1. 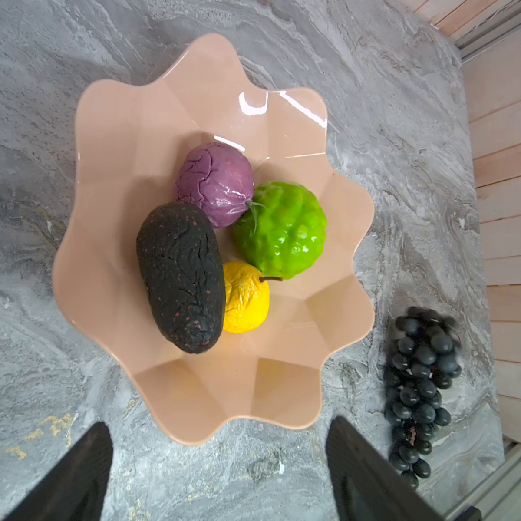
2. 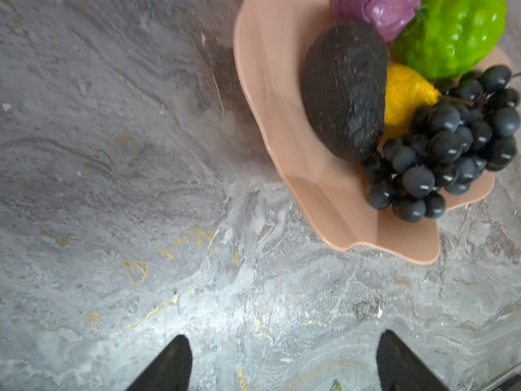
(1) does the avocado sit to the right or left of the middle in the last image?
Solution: Right
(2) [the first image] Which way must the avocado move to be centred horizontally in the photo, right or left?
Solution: Right
